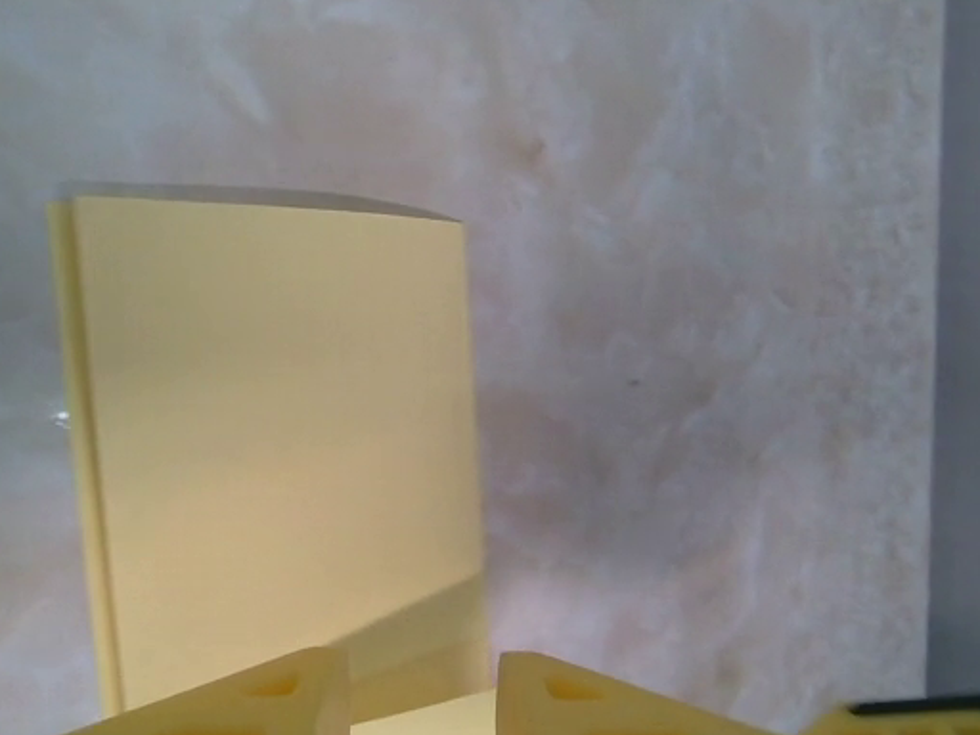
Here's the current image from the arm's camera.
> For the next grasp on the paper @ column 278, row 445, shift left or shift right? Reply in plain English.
Hmm, left.
